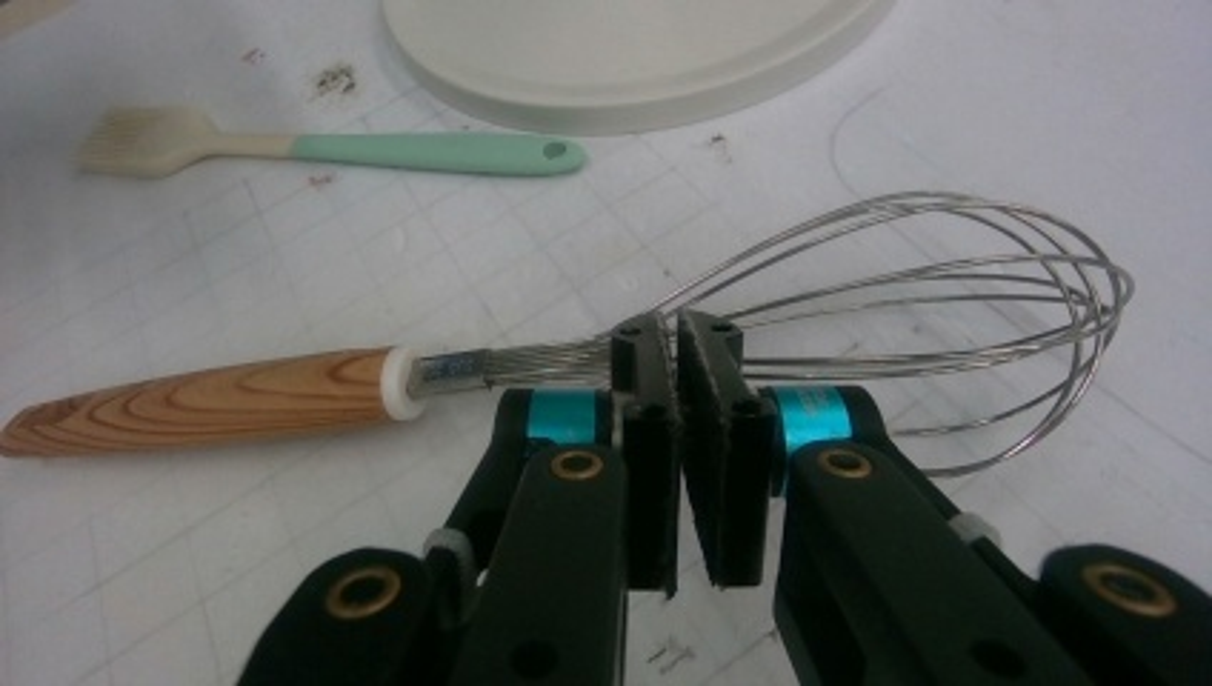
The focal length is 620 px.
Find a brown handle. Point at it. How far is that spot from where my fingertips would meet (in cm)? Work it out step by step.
Where the fingertips would meet: pixel (656, 376), depth ≈ 11.2 cm
Brown handle: pixel (310, 393), depth ≈ 14.7 cm
Ahead = object depth - fingertip depth = 14.7 - 11.2 = 3.5 cm
Right of the fingertips ≈ -7.9 cm
Down from the fingertips ≈ 0.6 cm
Straight-line distance = sqrt(ahead^2 + right^2 + down^2) = sqrt(3.5^2 + (-7.9)^2 + 0.6^2) = 8.7 cm
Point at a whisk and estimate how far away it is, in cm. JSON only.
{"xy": [1027, 298], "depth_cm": 15.2}
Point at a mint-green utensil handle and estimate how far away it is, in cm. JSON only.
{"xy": [470, 152], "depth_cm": 20.4}
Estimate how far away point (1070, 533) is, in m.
0.125
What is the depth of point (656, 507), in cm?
7.6
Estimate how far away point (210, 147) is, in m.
0.233
